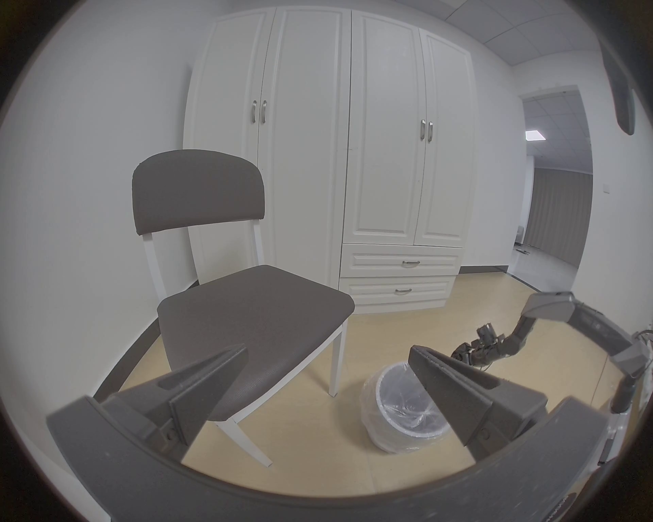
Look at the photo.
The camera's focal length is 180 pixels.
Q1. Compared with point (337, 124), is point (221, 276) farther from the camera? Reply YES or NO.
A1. YES

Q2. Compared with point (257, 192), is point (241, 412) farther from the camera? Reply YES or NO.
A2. NO

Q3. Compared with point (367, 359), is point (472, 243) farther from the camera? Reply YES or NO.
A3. YES

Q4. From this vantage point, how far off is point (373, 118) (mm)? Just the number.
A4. 655

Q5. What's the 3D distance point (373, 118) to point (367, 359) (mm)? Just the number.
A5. 1106

